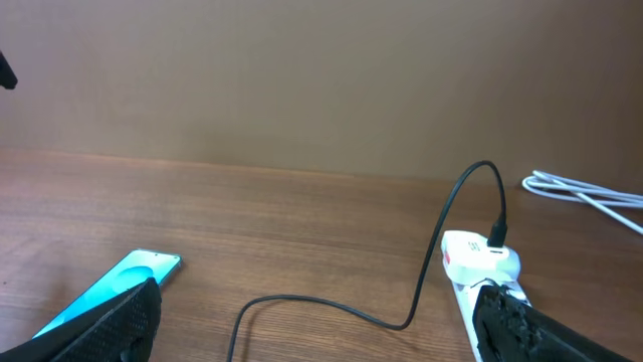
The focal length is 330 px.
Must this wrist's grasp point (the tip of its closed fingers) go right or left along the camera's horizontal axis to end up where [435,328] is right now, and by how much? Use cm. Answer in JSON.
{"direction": "right", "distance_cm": 11.4}

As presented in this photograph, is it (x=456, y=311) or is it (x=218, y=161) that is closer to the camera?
(x=456, y=311)

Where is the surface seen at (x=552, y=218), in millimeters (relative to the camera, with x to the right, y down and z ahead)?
(369, 61, 510)

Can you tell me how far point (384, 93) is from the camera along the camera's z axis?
0.573m

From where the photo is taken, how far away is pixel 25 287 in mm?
346

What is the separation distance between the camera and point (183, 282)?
36.1 cm

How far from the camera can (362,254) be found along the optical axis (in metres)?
0.413

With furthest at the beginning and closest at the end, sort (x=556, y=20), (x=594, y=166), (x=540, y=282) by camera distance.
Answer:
1. (x=594, y=166)
2. (x=556, y=20)
3. (x=540, y=282)

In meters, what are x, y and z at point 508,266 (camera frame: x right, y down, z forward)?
(0.189, 0.086, 0.321)

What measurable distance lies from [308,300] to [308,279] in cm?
3.3

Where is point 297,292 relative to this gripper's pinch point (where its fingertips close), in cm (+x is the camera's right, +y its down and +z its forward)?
(-2.2, 8.6, 25.7)

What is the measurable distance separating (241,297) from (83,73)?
22.38 inches

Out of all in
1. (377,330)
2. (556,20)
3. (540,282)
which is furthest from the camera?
(556,20)

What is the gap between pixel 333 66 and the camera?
0.564 metres

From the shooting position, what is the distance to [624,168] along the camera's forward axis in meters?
0.578

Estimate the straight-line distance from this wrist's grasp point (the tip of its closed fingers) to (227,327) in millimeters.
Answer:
253

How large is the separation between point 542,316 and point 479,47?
55.5cm

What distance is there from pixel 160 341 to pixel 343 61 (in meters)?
0.476

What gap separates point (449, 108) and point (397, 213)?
0.217 meters

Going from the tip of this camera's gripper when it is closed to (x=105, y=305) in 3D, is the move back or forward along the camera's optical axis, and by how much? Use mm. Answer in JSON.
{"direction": "back", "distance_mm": 20}

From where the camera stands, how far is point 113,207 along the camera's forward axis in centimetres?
50.0

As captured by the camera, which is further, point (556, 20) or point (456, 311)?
point (556, 20)

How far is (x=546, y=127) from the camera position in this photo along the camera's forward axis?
22.23 inches

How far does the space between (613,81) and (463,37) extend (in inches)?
9.96

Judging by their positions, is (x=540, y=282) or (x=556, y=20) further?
(x=556, y=20)

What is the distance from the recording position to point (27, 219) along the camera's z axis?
46.2cm

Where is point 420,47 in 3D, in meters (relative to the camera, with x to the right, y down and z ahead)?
(0.169, -0.218, 0.535)
